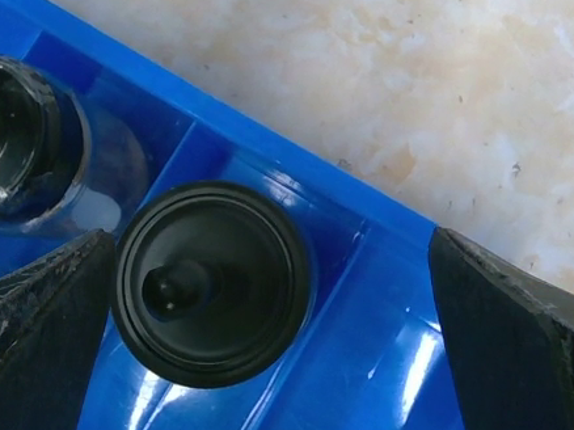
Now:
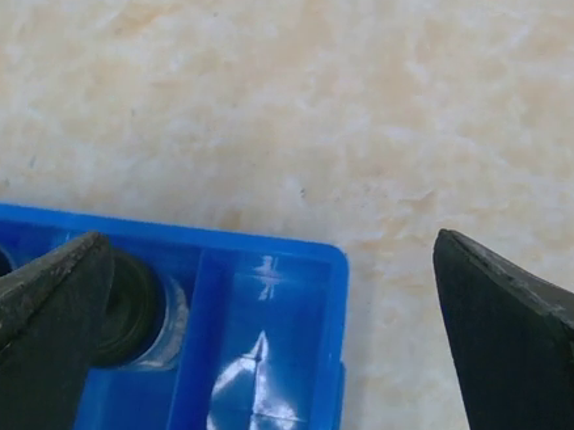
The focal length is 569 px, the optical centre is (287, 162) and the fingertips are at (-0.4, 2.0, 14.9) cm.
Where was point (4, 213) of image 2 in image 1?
[83, 39]
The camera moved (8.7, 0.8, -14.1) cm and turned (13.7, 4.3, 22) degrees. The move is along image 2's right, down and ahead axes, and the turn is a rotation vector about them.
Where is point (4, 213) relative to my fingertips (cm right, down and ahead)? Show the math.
In image 1: (83, 39)
Lens distortion: small
With the camera's turn undone = (83, 39) rotated by (-13.7, -4.3, -22) degrees = (29, 267)
Disparity in y = 267 - 213 = 54 px
Pixels from centre = 267 - 162 = 105 px
Depth = (focal length * move down - pixels from centre * move ahead) / disparity = (569 * 0.8 - 105 * (-14.1)) / 54 = (455.2 - (-1480.5)) / 54 = 1935.7 / 54 = 35.8 cm
Right of the camera = (x - centre x) * depth / focal length = (4 - 287) * 35.8 / 569 = -17.8 cm
Down from the camera = (y - centre y) * depth / focal length = (213 - 162) * 35.8 / 569 = 3.2 cm
Offset = (right, down, depth) - fingertips = (-17.8, 3.2, 35.8) - (-0.4, 2.0, 14.9) = (-17.4, 1.2, 20.9) cm
Between the fingers? no
